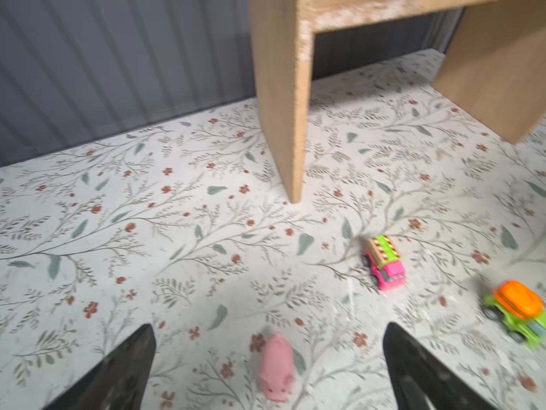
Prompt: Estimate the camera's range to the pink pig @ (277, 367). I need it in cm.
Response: ~20.3 centimeters.

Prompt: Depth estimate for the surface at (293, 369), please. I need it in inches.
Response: ~8.2 inches.

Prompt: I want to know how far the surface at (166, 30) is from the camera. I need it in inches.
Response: ~16.2 inches.

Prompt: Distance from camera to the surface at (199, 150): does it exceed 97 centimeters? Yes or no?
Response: No.

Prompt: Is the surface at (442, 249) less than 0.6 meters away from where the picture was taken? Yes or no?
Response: Yes.

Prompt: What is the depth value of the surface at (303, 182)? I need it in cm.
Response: ~36.2 centimeters.

